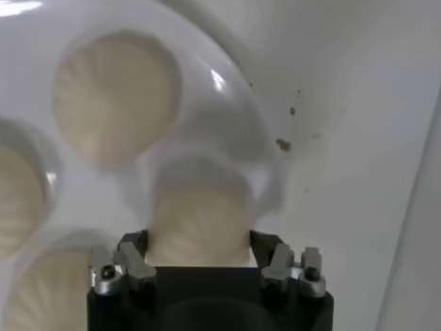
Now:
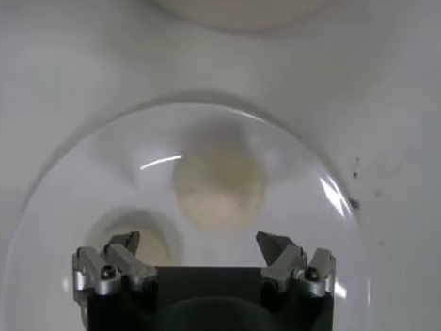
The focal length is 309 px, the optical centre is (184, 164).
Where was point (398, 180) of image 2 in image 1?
[338, 124]
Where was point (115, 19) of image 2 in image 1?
out of view
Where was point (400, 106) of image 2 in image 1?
[361, 37]
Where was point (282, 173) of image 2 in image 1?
[206, 96]
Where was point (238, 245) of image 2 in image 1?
[140, 175]
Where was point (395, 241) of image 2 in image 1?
[319, 190]
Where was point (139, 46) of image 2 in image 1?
out of view
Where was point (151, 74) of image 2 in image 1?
out of view
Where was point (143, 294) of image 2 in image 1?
on the gripper
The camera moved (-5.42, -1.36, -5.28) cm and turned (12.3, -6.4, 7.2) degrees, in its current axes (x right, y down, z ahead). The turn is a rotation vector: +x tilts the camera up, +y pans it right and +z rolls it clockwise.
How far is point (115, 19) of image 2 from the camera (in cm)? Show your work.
Match in image 1: out of view, so can't triangulate
Depth by eye ≈ 30.7 cm
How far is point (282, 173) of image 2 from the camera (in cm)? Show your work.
Match in image 1: (206, 96)
Lens distortion: small
With the camera's turn undone = (206, 96) rotated by (-12.3, 6.4, -7.2) degrees = (236, 159)
Disparity in x = 236 - 282 = -46 px
Pixels from centre = 236 - 184 = 52 px
Depth = (focal length × move right - pixels from centre × move ahead) / disparity = (309 × (-5.42) - 52 × (-5.28)) / (-46) = (-1674.78 - (-274.56)) / (-46) = -1400.22 / (-46) = 30.4 cm
